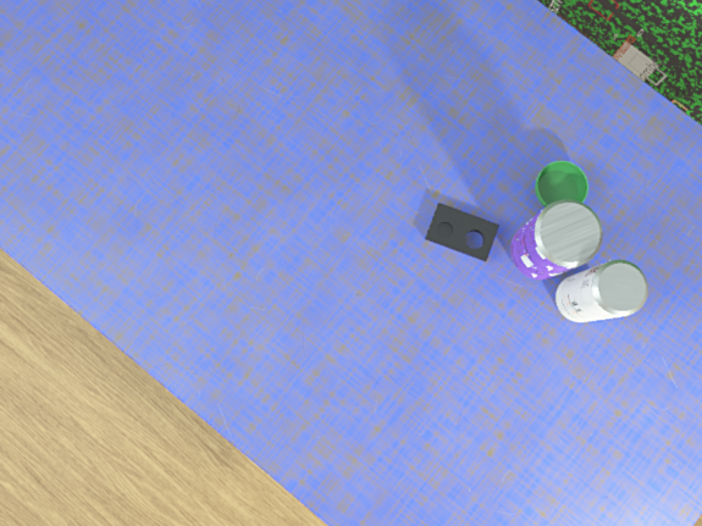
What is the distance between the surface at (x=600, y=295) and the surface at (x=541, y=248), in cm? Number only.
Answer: 6.9
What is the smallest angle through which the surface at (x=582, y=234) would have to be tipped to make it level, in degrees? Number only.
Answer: 0
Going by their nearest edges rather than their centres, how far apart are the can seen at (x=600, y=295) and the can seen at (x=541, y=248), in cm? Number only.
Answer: 0.9
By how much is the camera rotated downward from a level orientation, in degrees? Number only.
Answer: 82
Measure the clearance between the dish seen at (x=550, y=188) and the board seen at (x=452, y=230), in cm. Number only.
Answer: 5.2
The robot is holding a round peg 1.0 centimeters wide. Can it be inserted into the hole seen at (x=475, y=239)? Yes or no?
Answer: Yes
